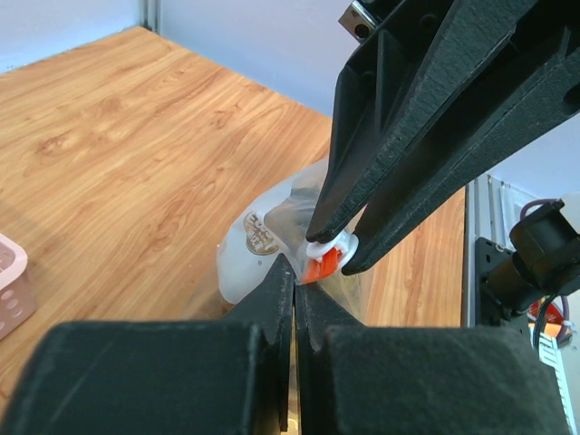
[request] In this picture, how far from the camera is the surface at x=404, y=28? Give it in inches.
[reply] 5 inches.
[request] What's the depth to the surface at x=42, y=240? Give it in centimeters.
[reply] 35 centimeters.
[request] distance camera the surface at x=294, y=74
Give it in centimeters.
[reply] 72 centimeters.
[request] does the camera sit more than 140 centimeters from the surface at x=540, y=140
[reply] No.
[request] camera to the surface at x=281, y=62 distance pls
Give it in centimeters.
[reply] 71 centimeters.
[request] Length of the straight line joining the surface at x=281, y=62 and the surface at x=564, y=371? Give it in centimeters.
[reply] 68 centimeters.
